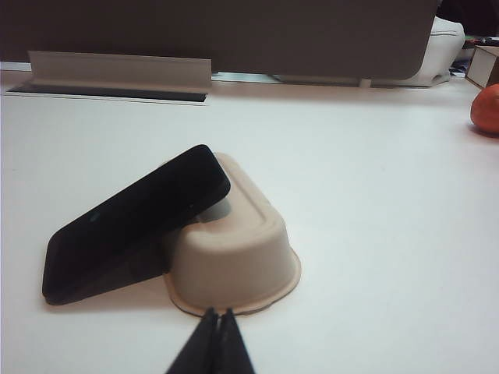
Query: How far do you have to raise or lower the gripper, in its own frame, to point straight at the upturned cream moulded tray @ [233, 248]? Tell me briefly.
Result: You'd move 0.091 m down.
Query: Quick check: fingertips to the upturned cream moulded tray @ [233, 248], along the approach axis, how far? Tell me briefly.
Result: About 0.132 m, forward only.
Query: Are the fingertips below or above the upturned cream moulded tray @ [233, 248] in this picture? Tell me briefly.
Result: In the picture, the fingertips are below the upturned cream moulded tray @ [233, 248].
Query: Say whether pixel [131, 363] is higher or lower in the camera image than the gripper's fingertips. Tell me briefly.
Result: Pixel [131, 363] is lower in the camera image.
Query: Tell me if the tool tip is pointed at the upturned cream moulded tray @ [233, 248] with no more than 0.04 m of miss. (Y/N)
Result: N
